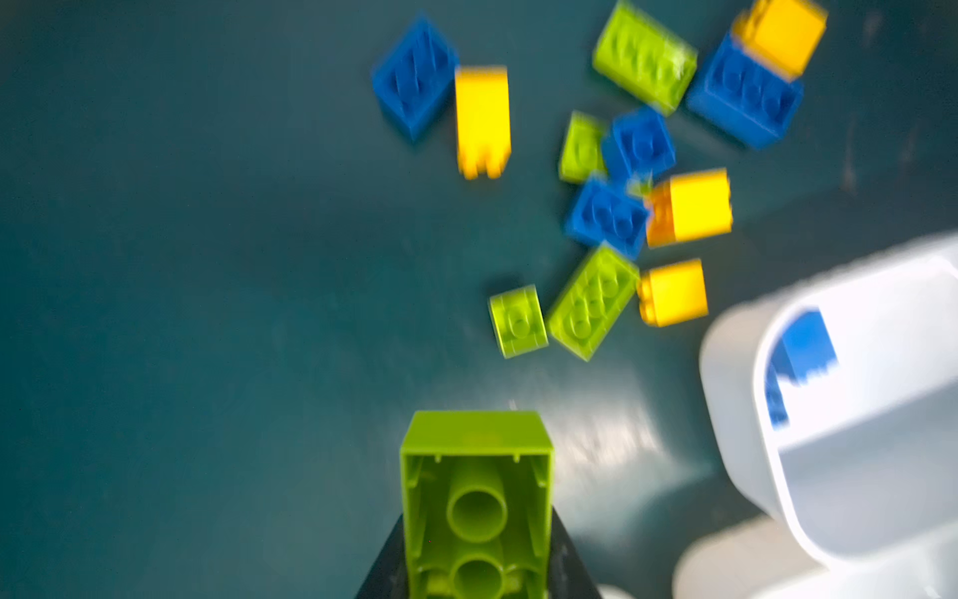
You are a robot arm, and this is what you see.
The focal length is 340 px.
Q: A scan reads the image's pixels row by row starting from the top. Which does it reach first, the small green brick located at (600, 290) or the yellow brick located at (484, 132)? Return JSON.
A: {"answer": "the yellow brick"}
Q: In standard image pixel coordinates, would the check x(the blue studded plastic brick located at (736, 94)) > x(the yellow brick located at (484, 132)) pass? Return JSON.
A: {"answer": "yes"}
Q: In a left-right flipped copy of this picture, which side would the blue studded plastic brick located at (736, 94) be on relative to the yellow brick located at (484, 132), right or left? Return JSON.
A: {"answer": "left"}
